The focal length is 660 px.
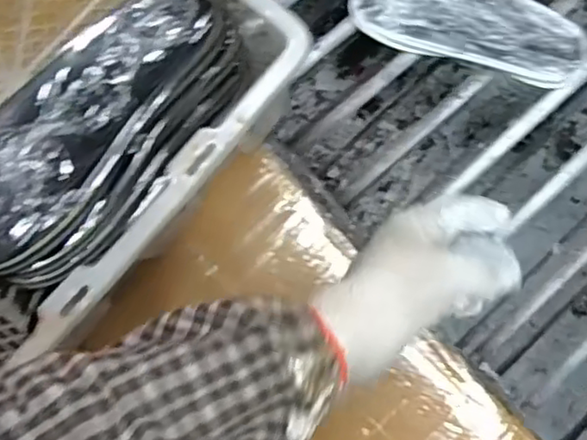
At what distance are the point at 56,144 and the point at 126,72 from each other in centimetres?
6.7

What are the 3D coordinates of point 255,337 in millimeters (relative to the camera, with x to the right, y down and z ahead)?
(-19, 65, 390)

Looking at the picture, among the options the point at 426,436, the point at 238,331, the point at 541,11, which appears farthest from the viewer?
the point at 541,11

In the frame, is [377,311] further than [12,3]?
No

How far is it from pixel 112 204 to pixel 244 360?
161mm

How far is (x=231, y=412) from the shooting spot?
1.280ft

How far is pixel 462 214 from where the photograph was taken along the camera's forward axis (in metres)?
0.458

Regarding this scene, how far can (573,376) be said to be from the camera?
2.001 feet

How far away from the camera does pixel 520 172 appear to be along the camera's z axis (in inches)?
39.39

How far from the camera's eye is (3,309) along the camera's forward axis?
0.614 meters

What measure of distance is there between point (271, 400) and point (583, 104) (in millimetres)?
818

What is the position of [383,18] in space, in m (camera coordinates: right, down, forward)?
(0.093, -0.206, 0.652)

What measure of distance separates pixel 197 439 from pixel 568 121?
2.742 ft

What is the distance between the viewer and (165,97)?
465 millimetres

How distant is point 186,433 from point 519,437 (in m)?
0.321

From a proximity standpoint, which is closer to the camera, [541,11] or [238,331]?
[238,331]

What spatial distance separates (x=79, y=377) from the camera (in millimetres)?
373

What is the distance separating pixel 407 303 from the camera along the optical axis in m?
0.394

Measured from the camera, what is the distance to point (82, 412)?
0.365m

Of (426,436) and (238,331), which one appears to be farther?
(426,436)

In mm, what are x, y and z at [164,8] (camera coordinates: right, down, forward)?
(-90, -153, 477)

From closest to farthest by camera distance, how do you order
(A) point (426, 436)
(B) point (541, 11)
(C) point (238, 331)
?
(C) point (238, 331)
(A) point (426, 436)
(B) point (541, 11)

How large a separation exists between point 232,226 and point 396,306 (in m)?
0.249
